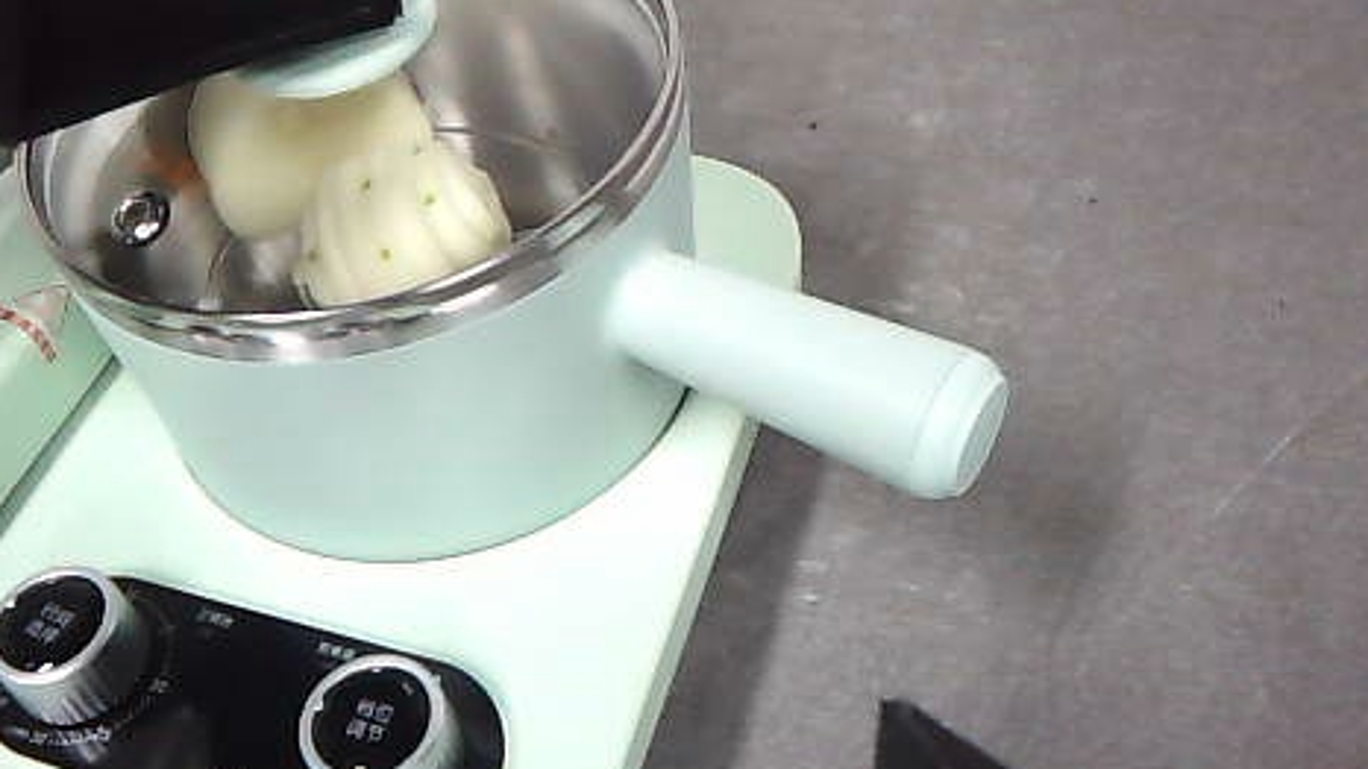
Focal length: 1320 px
Given the long straight green handle and the smooth cream block-shaped bun, the farther one from the lens is the smooth cream block-shaped bun.
Between the grey counter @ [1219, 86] and the mint-green cylindrical steamer pot, the one lying at greater depth is the grey counter.
The real-world length of the long straight green handle comes to approximately 8.6cm.
From the grey counter to the mint-green cylindrical steamer pot @ [424, 368] it is 35.7cm.
